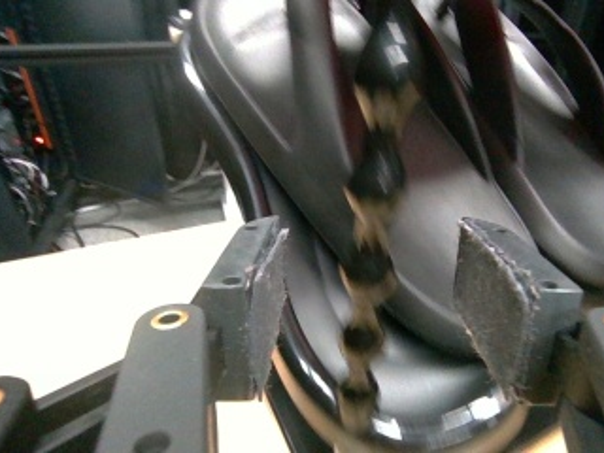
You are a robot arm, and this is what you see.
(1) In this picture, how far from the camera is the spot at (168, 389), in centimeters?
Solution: 6 cm
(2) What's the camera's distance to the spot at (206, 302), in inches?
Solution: 3 in
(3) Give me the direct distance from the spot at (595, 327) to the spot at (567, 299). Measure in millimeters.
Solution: 7 mm
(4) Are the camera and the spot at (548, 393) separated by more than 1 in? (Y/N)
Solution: Y
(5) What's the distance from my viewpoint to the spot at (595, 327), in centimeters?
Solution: 6 cm
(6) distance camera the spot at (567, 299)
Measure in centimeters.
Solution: 7 cm
